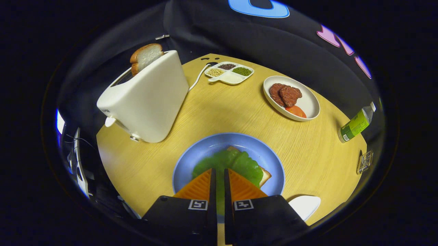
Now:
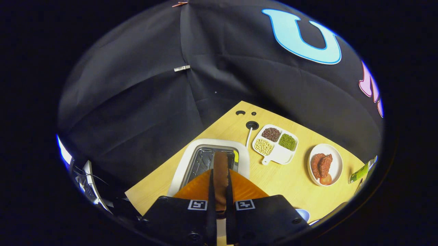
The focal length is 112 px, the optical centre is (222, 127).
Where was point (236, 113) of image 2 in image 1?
[201, 59]
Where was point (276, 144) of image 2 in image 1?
[228, 71]
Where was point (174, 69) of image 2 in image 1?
[155, 38]
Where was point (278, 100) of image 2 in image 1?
[240, 48]
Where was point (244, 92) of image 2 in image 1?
[212, 47]
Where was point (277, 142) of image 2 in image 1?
[229, 70]
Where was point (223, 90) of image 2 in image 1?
[196, 49]
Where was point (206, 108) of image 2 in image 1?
hidden
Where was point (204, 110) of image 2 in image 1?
hidden
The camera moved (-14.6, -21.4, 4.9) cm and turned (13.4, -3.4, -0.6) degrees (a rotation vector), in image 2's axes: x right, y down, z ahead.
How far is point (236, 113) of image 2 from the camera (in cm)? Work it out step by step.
Same point in image 1: (201, 59)
Lens distortion: too large to triangulate
Depth: about 54.0 cm
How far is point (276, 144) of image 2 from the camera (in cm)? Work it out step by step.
Same point in image 1: (228, 71)
Lens distortion: too large to triangulate
Depth: about 36.3 cm
